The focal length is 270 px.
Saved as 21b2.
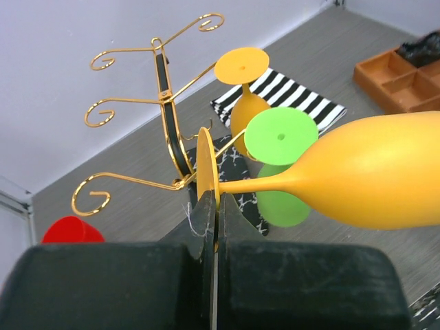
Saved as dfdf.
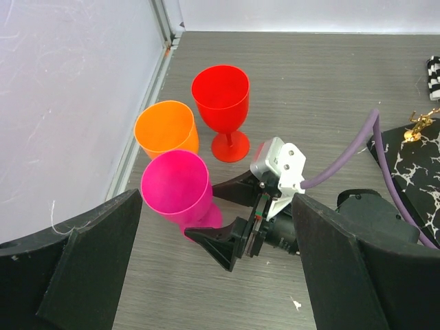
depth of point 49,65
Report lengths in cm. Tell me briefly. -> The distance between the lens and point 49,65 is 38.8 cm.
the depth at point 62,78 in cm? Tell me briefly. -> The camera depth at point 62,78 is 41.3 cm.
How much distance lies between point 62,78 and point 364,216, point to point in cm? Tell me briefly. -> The estimated distance from point 364,216 to point 62,78 is 45.0 cm.
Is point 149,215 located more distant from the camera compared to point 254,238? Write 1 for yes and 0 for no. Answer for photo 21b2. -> 1
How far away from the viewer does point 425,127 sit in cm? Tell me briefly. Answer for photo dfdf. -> The camera is separated from point 425,127 by 47.6 cm.
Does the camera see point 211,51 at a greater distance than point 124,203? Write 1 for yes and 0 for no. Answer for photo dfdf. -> 1
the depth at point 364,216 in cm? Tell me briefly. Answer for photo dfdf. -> The depth of point 364,216 is 23.0 cm.
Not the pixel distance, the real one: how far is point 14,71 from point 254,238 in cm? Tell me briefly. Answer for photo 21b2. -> The distance from point 14,71 to point 254,238 is 70.8 cm.
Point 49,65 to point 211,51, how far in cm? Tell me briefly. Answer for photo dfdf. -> The Euclidean distance from point 49,65 to point 211,51 measures 38.4 cm.
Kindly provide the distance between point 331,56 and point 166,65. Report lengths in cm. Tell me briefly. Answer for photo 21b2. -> Between point 331,56 and point 166,65, the distance is 51.8 cm.
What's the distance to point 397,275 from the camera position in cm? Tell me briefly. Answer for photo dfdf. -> From the lens, point 397,275 is about 6.2 cm away.
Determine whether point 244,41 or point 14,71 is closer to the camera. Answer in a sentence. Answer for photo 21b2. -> From the camera's viewpoint, the closer of point 244,41 and point 14,71 is point 14,71.
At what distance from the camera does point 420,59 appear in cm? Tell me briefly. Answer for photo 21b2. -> Point 420,59 lies at roughly 57.3 cm from the camera.
